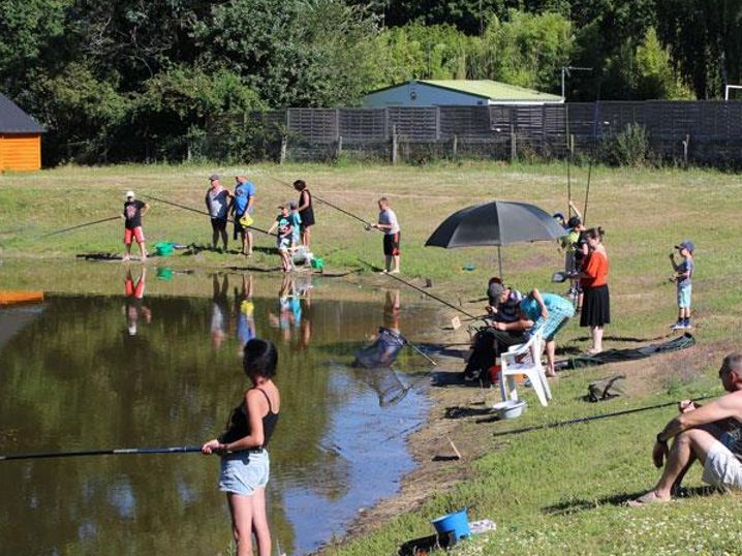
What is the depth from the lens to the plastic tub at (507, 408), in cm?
1591.4
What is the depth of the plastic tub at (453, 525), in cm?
1031.2
